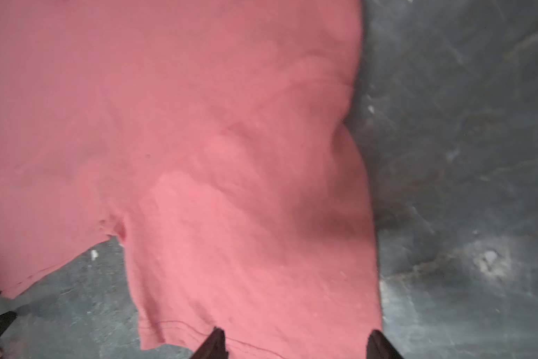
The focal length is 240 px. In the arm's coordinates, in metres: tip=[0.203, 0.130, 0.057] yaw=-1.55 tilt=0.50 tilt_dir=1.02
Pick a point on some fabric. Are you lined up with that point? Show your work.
Fabric: pixel (212, 159)
Where the gripper would land: (329, 282)
Offset right in the picture ≈ -0.078 m
Offset up in the picture ≈ 0.065 m
Picture right, in the arm's axes = (cos(yaw), sin(yaw)) = (cos(-1.55), sin(-1.55)) = (0.021, -1.000)
Picture up, in the arm's axes = (-sin(yaw), cos(yaw)) = (1.000, 0.021)
Move = offset right × picture right + offset up × picture up = -0.078 × (0.021, -1.000) + 0.065 × (1.000, 0.021) = (0.063, 0.079) m
Target = tip + move = (0.203, 0.130) + (0.063, 0.079) = (0.266, 0.209) m
Length of the move = √(0.063² + 0.079²) = 0.101 m
Lined up (within 0.02 m)? 0.101 ≥ 0.02, so no
